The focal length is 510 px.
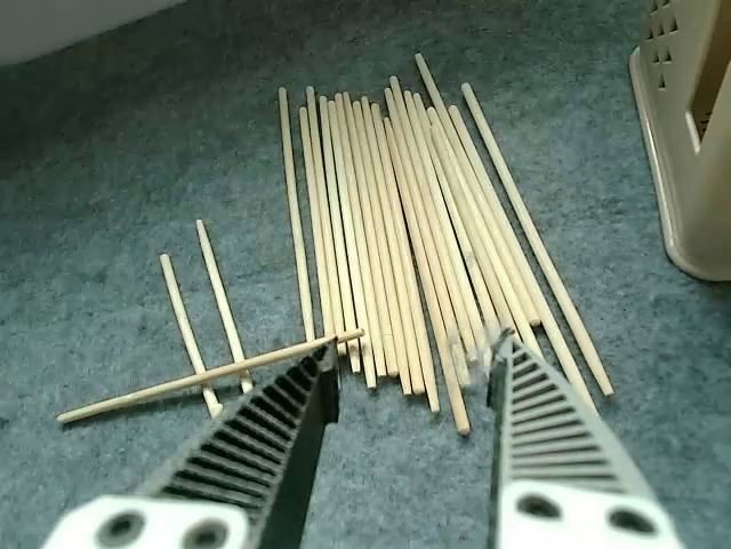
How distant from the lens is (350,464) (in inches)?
9.00

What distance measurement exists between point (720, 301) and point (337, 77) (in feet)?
0.759

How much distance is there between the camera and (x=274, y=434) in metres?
0.098

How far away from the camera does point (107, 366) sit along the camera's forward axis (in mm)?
285

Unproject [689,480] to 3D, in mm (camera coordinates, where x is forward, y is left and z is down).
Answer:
(190, -120, 76)

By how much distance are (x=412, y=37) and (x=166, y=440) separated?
0.264 m

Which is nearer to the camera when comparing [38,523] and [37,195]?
[38,523]

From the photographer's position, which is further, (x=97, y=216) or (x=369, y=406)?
(x=97, y=216)

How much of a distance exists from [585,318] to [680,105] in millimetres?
104

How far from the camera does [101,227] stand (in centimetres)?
32.6

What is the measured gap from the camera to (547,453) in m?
0.087

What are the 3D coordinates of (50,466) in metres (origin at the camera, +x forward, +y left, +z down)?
(0.275, 0.167, 0.102)

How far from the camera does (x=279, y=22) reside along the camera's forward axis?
35.2 cm

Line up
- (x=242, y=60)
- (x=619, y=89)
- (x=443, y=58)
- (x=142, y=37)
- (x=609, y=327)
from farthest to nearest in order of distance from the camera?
1. (x=142, y=37)
2. (x=242, y=60)
3. (x=443, y=58)
4. (x=619, y=89)
5. (x=609, y=327)

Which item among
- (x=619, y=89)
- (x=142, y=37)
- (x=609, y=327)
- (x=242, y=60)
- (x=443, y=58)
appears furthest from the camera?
(x=142, y=37)

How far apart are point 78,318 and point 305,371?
9.46 inches

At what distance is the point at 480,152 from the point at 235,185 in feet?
0.462

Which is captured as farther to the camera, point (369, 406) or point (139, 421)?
point (139, 421)

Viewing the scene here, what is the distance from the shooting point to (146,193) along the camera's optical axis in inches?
12.77

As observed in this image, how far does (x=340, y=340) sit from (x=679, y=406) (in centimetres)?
14.1

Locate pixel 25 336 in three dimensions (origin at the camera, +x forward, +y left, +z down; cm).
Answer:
(31.0, 20.3, 3.7)

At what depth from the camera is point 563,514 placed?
0.240ft

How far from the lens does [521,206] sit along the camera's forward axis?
0.244 metres
